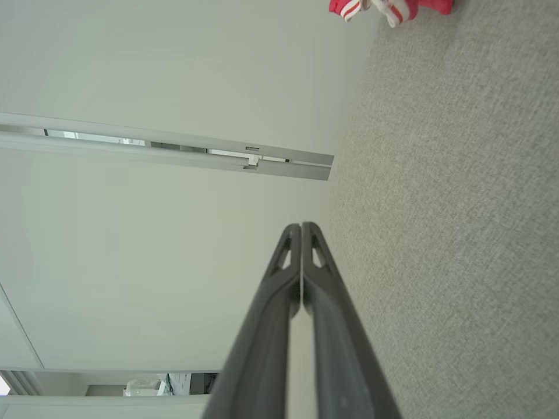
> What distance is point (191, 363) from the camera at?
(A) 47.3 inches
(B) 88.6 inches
A
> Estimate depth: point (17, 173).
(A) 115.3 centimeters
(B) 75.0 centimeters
B
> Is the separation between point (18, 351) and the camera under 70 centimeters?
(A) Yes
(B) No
B
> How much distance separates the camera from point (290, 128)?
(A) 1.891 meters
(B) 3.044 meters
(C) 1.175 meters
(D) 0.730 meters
D
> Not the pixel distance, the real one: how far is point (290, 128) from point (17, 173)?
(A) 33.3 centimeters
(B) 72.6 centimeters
B
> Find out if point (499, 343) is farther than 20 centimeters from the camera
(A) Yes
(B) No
B
